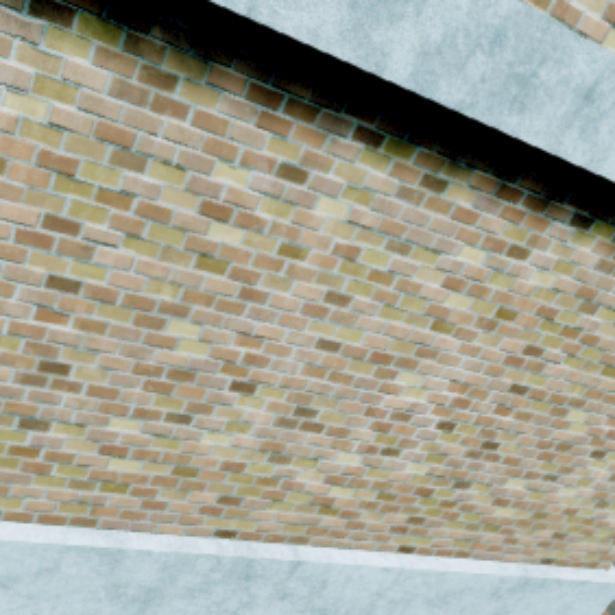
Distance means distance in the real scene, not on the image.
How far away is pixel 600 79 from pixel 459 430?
177cm

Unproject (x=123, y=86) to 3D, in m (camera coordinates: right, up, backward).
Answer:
(-0.59, 0.70, -2.17)

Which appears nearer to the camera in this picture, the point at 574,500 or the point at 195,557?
the point at 195,557

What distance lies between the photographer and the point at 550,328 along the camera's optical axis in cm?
346

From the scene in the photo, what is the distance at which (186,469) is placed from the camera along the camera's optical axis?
10.2 feet

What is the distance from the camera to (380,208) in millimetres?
2758

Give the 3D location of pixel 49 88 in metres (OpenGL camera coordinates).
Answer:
(-0.80, 0.67, -2.09)

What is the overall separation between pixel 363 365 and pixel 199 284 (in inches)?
35.7

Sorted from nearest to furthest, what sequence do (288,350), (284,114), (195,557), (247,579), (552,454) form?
(284,114) < (288,350) < (195,557) < (247,579) < (552,454)

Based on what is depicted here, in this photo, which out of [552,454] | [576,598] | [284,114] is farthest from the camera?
[576,598]

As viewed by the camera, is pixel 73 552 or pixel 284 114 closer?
pixel 284 114

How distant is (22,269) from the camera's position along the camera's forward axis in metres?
2.35

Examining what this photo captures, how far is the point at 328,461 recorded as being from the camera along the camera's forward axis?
11.2 feet

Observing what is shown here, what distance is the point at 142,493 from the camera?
10.2ft

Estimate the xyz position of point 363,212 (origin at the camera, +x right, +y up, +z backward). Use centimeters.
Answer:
(20, 36, -274)

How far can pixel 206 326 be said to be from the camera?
108 inches

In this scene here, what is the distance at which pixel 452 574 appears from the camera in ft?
13.5

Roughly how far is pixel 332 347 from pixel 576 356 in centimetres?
137

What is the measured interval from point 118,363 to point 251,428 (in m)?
0.73

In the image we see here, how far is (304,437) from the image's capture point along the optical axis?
10.7 feet

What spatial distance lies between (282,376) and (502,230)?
3.66 ft

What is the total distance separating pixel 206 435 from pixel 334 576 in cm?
127

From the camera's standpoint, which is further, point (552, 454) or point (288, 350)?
point (552, 454)
